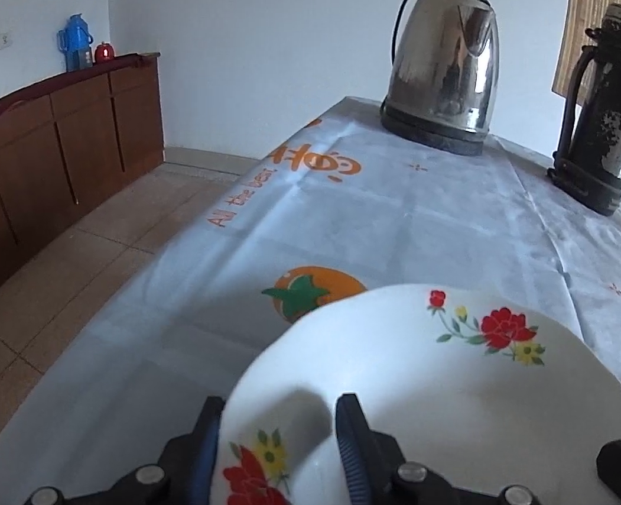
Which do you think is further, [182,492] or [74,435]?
[74,435]

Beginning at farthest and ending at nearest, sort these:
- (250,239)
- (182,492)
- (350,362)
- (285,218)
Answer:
1. (285,218)
2. (250,239)
3. (350,362)
4. (182,492)

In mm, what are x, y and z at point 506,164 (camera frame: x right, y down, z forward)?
(287, -139, 468)

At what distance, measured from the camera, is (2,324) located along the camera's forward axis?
3.447 ft

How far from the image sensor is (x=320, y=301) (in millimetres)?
192

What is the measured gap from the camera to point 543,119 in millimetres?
1413

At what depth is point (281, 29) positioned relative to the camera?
1.598 m

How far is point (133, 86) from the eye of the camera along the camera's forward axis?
1.764 metres

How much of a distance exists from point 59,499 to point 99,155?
206.2 cm

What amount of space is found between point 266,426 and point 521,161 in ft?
1.884

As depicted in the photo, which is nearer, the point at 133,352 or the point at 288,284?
the point at 133,352

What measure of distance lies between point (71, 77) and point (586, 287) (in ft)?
6.674

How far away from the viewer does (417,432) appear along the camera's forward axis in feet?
0.430

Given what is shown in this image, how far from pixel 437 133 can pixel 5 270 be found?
1.767 metres

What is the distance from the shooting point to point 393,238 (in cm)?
25.2

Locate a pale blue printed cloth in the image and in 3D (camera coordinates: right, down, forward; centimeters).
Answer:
[380, 216], at (5.4, -2.9, 27.7)

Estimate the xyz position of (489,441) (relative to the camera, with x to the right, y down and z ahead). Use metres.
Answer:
(0.080, 0.078, 0.128)

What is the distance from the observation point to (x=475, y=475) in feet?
0.380
